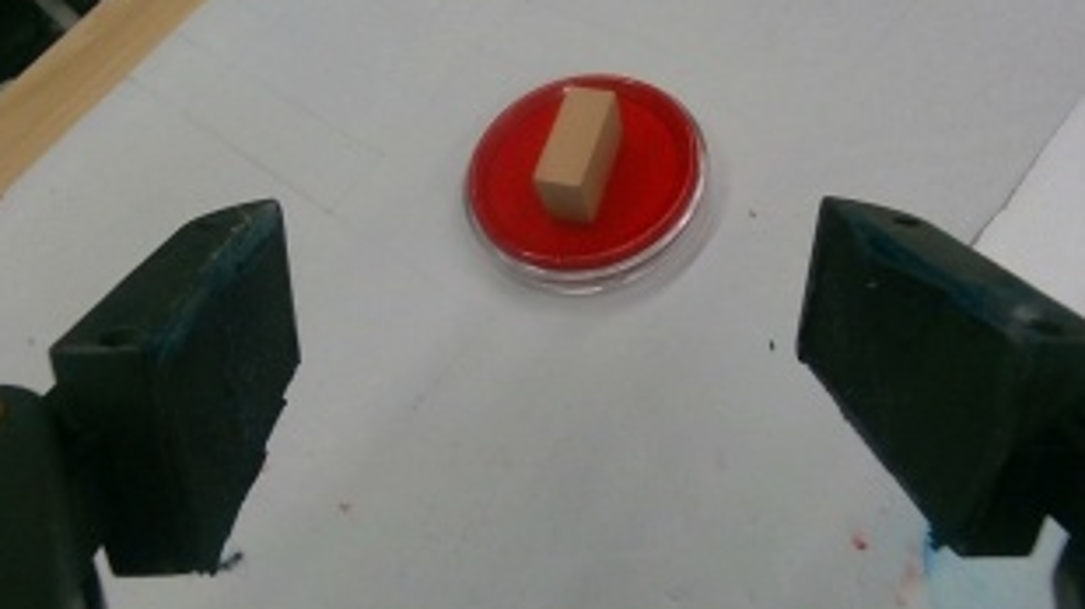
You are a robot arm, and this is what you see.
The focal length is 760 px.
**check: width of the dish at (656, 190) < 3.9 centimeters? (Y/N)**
N

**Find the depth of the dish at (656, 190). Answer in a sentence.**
The distance between the lens and the dish at (656, 190) is 23.9 centimeters.

